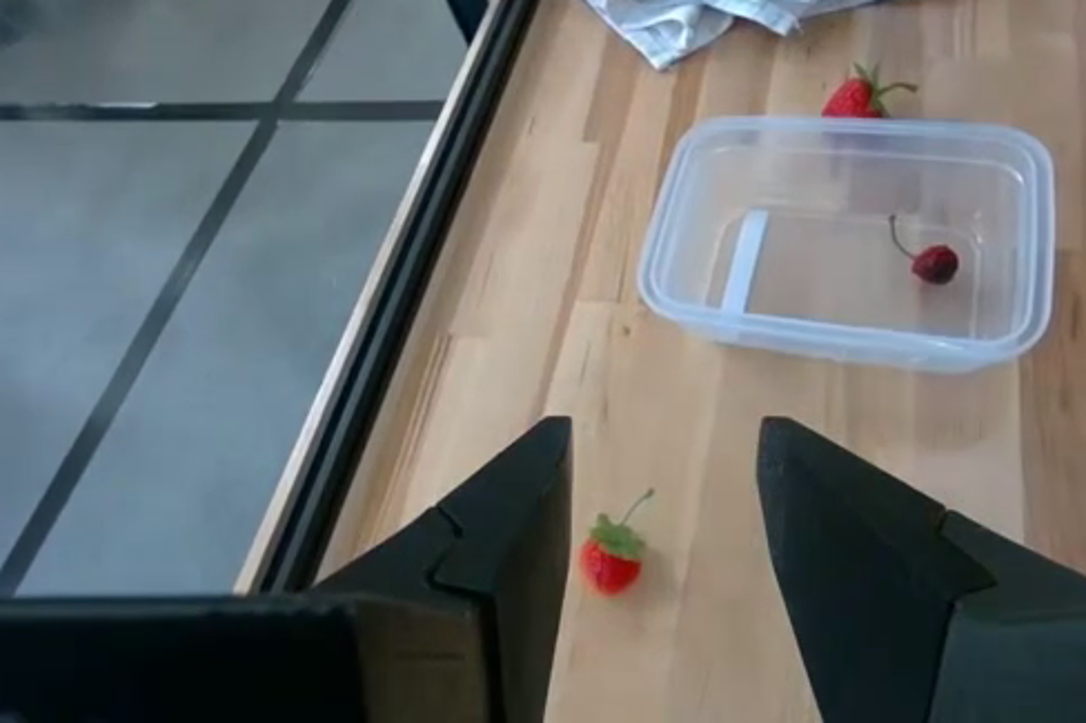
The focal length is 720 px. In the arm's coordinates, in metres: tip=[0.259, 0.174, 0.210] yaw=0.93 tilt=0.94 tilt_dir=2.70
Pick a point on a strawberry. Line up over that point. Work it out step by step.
Strawberry: pixel (608, 557)
Where the gripper would land: (783, 659)
Error right in the image ≈ -0.070 m
Error up in the image ≈ 0.042 m
Image right, in the arm's axes = (cos(yaw), sin(yaw)) = (cos(0.93), sin(0.93)) = (0.598, 0.802)
Image up, in the arm's axes = (-sin(yaw), cos(yaw)) = (-0.802, 0.598)
Move = error right × image right + error up × image up = -0.070 × (0.598, 0.802) + 0.042 × (-0.802, 0.598) = (-0.076, -0.031) m
Target = tip + move = (0.259, 0.174) + (-0.076, -0.031) = (0.183, 0.143) m
Distance to move = √((-0.076)² + (-0.031)²) = 0.082 m
Lined up already (within 0.02 m)? 0.082 ≥ 0.02, so no
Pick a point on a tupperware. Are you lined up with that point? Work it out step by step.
Tupperware: pixel (853, 241)
Where the gripper would land: (783, 659)
Error right in the image ≈ 0.060 m
Error up in the image ≈ 0.198 m
Image right, in the arm's axes = (cos(yaw), sin(yaw)) = (cos(0.93), sin(0.93)) = (0.598, 0.802)
Image up, in the arm's axes = (-sin(yaw), cos(yaw)) = (-0.802, 0.598)
Move = error right × image right + error up × image up = 0.060 × (0.598, 0.802) + 0.198 × (-0.802, 0.598) = (-0.123, 0.167) m
Target = tip + move = (0.259, 0.174) + (-0.123, 0.167) = (0.136, 0.341) m
Distance to move = √((-0.123)² + 0.167²) = 0.207 m
Lined up (within 0.02 m)? 0.207 ≥ 0.02, so no
